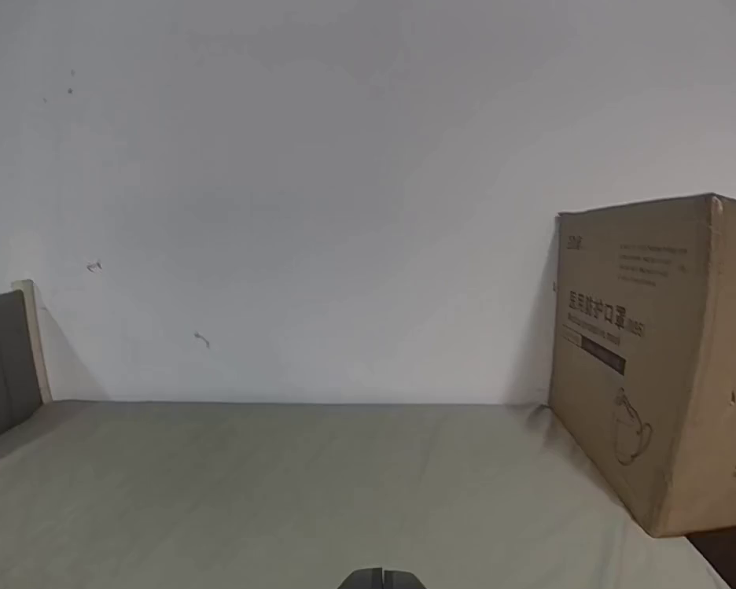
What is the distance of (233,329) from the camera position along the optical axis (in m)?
1.146

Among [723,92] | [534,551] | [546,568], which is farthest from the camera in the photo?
[723,92]

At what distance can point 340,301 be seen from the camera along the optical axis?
1.124 meters

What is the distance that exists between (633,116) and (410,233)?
2.256 ft

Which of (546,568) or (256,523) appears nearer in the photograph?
(546,568)

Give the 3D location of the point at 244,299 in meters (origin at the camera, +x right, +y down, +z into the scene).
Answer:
(-0.317, 0.006, 1.136)

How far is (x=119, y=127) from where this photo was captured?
1.100 meters

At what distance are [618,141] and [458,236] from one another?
51.0 centimetres

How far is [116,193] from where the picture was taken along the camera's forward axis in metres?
1.121

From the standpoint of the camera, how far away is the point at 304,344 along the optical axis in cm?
114.0

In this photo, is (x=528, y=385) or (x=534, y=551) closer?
(x=534, y=551)

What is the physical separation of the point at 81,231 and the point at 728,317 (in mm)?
1477

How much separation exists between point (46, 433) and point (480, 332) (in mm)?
1140

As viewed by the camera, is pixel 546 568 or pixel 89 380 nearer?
pixel 546 568

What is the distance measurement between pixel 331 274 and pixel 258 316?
21.9cm

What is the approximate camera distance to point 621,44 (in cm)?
98.9

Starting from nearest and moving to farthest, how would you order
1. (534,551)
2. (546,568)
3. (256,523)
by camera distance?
(546,568) < (534,551) < (256,523)

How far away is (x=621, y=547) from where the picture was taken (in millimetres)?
491

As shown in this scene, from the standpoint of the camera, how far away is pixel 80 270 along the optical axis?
3.778 feet

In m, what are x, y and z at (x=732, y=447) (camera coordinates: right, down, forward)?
(0.531, 0.192, 0.479)

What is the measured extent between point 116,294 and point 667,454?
132.9 cm

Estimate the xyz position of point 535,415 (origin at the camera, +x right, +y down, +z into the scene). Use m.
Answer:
(0.412, 0.285, 1.013)

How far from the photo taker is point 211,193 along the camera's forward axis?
43.74 inches
